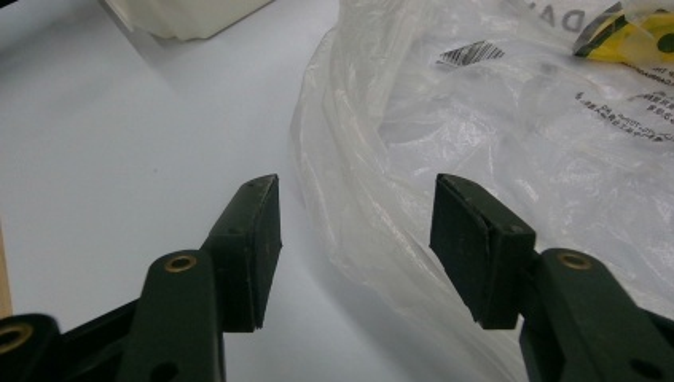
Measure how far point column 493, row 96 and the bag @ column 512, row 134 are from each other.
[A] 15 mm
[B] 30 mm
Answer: [B] 30 mm
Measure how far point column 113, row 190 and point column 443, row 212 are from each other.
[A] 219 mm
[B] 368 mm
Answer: [A] 219 mm
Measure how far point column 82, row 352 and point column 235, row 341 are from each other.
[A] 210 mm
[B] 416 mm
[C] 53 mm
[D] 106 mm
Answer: [D] 106 mm
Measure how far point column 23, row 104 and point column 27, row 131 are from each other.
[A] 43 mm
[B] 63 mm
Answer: [A] 43 mm
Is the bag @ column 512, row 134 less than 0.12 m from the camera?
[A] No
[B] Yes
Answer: [A] No
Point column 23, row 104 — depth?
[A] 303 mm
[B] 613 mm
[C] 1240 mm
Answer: [A] 303 mm
